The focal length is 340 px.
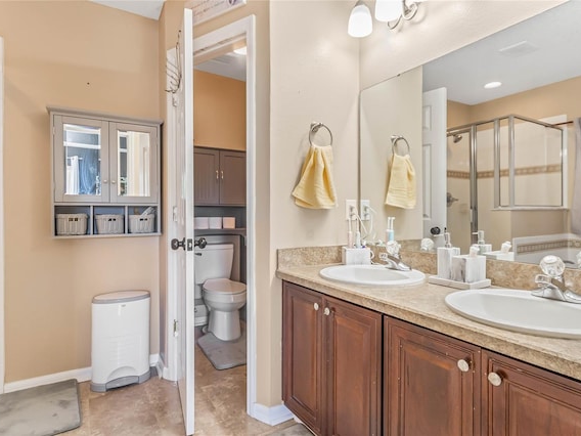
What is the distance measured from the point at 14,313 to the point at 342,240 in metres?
2.12

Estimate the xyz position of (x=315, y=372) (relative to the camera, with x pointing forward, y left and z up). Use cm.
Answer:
(161, -12, -73)

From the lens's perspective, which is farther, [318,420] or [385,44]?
[385,44]

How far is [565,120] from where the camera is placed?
122 cm

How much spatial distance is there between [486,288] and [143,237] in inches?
88.9

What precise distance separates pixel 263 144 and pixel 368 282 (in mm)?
935

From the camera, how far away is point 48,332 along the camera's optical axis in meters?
2.29

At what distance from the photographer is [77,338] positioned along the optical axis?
2.37m

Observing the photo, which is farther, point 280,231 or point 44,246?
point 44,246

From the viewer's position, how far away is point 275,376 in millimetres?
1886

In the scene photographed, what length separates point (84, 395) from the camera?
7.10ft

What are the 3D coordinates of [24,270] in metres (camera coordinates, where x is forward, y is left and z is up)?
(2.21, 1.71, -0.34)

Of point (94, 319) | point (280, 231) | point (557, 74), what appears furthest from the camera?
point (94, 319)

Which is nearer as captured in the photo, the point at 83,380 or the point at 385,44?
the point at 385,44

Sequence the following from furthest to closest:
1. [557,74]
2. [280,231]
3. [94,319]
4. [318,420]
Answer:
[94,319] > [280,231] > [318,420] > [557,74]

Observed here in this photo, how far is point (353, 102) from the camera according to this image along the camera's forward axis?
6.94 feet

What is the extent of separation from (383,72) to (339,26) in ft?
1.33

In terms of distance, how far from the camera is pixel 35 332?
2250mm

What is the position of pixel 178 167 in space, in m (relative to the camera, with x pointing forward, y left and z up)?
(2.03, 0.67, 0.30)

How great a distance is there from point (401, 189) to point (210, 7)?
1575 mm

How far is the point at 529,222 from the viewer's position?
4.37 feet

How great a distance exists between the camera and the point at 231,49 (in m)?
2.08

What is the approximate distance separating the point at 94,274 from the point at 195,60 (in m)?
1.63
